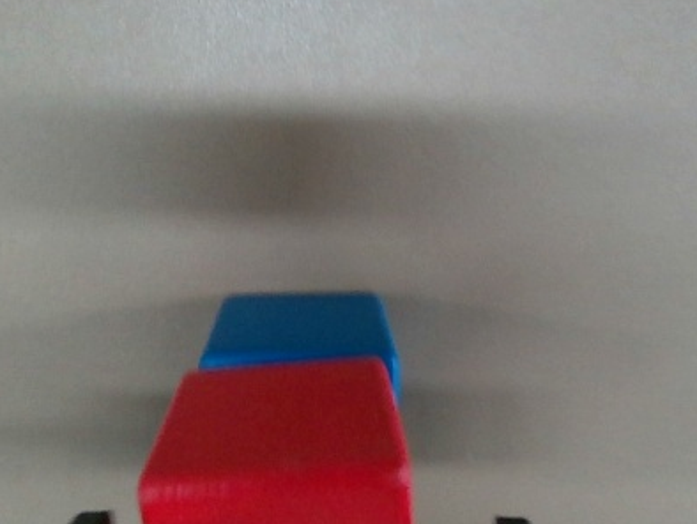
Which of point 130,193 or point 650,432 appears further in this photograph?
point 650,432

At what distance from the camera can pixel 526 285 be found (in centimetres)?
21.4

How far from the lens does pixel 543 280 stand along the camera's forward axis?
0.702ft

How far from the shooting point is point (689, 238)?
21.3cm

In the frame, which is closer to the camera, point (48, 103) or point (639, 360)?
point (48, 103)

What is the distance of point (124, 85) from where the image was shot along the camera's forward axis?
19.2 centimetres

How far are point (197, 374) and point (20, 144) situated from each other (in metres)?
0.088

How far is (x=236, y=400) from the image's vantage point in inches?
5.90

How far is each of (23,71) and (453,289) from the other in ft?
0.454

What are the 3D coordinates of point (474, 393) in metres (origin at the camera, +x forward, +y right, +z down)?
(0.224, 0.042, 0.043)

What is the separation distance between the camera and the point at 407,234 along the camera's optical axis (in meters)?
0.208

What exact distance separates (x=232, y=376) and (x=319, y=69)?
3.49 inches

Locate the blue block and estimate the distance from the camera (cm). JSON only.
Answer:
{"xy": [301, 330], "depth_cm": 18.5}

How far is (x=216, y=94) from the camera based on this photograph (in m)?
0.194

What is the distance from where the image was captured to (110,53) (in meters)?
0.189

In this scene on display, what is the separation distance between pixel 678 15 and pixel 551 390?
0.119 m

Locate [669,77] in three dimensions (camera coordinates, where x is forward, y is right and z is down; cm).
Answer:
(19.9, 9.3, -5.4)

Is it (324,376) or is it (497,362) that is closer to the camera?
(324,376)
